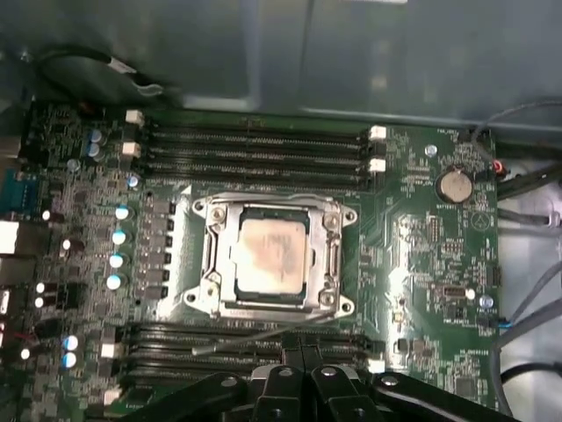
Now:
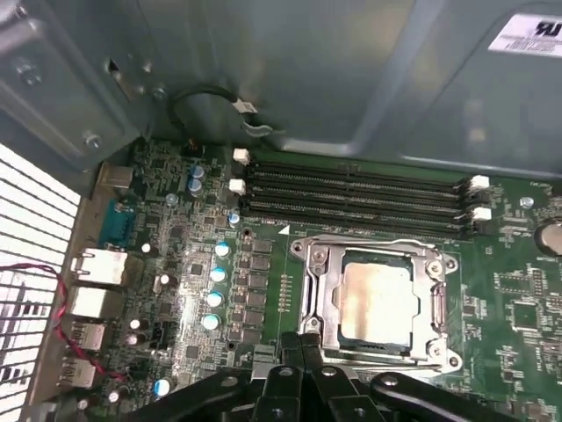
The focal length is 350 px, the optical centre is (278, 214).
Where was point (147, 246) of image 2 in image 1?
[47, 213]
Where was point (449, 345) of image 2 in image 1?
[343, 292]
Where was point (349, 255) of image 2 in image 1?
[247, 212]
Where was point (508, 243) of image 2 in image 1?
[409, 193]
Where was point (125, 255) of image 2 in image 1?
[16, 225]
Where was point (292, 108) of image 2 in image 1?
[172, 66]
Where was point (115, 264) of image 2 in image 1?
[8, 233]
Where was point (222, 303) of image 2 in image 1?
[127, 263]
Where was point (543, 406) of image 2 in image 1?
[427, 342]
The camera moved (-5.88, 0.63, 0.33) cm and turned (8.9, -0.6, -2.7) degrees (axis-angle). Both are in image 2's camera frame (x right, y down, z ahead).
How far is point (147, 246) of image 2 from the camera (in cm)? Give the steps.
Match in image 1: (47, 213)
Lens distortion: small
Without the rotation = (47, 213) rotated by (-8.9, 0.6, 2.7) degrees = (49, 257)
Shift in x = 49 - 147 = -98 px
Pixels from centre = 49 - 278 = -229 px
Depth = (focal length × move right - pixels from centre × move ahead) / shift = (350 × (-5.88) - (-229) × 0.33) / (-98) = (-2058 - (-75.57)) / (-98) = -1982.43 / (-98) = 20.2 cm
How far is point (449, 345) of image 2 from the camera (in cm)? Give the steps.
Match in image 1: (343, 292)
Lens distortion: small
Without the rotation = (343, 292) rotated by (-8.9, 0.6, 2.7) degrees = (345, 355)
Shift in x = 345 - 449 = -104 px
Pixels from centre = 345 - 278 = 67 px
Depth = (focal length × move right - pixels from centre × move ahead) / shift = (350 × (-5.88) - 67 × 0.33) / (-104) = (-2058 - 22.11) / (-104) = -2080.11 / (-104) = 20.0 cm
